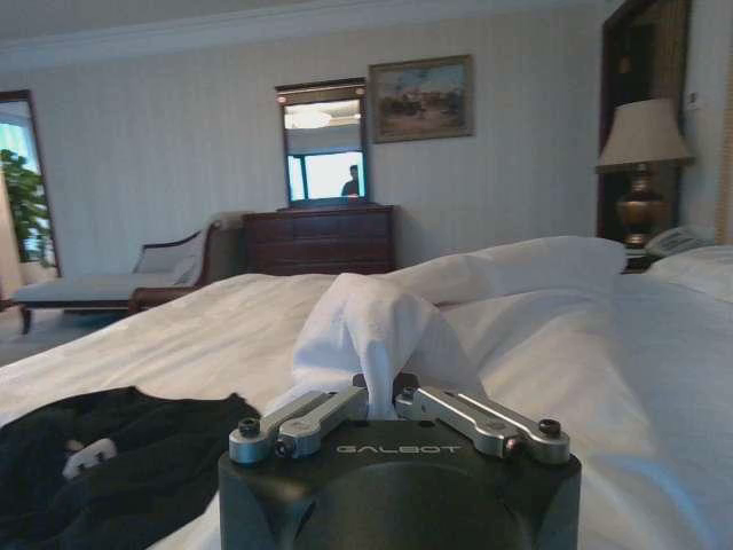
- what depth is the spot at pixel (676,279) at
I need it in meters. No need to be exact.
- Roughly 1.55 meters.
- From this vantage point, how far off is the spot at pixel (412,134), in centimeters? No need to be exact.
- Roughly 361 centimeters.
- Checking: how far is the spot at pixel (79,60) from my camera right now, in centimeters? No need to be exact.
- Roughly 391 centimeters.
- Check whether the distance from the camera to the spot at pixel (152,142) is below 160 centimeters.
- No.
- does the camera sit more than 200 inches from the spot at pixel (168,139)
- No.
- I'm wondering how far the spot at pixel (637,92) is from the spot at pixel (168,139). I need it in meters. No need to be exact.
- Roughly 3.71 meters.
